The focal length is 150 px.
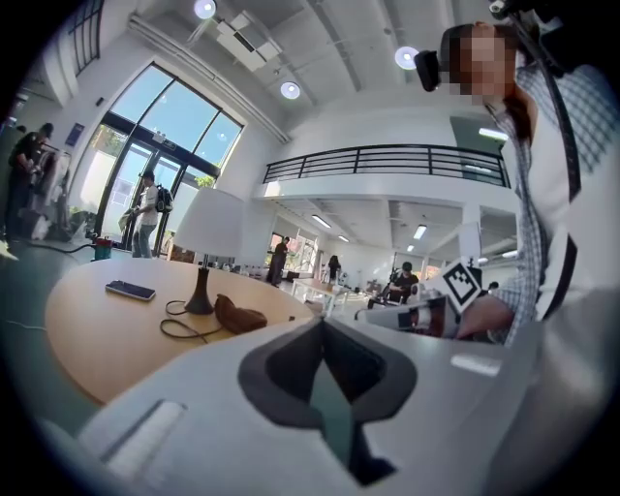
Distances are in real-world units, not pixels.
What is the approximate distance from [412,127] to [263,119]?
12.821 ft

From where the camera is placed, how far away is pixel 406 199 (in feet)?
7.205

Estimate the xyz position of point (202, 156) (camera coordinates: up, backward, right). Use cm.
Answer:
(225.1, -276.5, -281.6)

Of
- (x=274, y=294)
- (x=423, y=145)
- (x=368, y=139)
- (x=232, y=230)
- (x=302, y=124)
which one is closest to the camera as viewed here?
(x=232, y=230)

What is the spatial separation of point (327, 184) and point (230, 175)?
2647 millimetres

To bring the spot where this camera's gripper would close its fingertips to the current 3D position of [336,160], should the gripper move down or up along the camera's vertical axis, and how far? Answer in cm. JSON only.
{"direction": "up", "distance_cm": 203.8}

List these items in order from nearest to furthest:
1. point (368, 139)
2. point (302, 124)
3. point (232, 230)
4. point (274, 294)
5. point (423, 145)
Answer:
1. point (232, 230)
2. point (274, 294)
3. point (423, 145)
4. point (368, 139)
5. point (302, 124)

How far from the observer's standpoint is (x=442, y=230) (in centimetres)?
305.5

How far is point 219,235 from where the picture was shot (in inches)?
12.78

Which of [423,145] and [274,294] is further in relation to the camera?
[423,145]

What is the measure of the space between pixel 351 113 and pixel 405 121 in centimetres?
144.8

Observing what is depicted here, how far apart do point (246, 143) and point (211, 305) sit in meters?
4.682

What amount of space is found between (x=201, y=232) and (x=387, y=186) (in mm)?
2691

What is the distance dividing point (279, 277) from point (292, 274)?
1194 mm

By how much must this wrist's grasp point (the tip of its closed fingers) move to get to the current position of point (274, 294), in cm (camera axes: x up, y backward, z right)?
(-21.6, -67.7, -24.1)

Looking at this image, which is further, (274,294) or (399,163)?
(399,163)

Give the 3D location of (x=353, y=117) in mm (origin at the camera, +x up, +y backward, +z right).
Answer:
(3331, -2988, 958)

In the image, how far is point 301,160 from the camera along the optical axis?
3.581 meters

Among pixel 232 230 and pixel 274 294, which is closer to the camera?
pixel 232 230

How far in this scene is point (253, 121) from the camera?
3352 mm

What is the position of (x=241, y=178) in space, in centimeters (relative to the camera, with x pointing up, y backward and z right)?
(190.5, -362.9, -207.9)

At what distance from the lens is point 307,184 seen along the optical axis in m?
3.110

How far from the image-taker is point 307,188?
10.128ft

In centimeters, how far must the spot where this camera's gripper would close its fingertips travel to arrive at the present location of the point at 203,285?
40.5

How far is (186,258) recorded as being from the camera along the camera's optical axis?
262.8cm

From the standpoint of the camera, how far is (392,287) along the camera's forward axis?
2297 mm

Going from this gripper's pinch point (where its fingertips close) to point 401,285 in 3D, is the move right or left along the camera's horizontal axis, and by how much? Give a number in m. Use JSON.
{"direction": "right", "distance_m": 1.434}
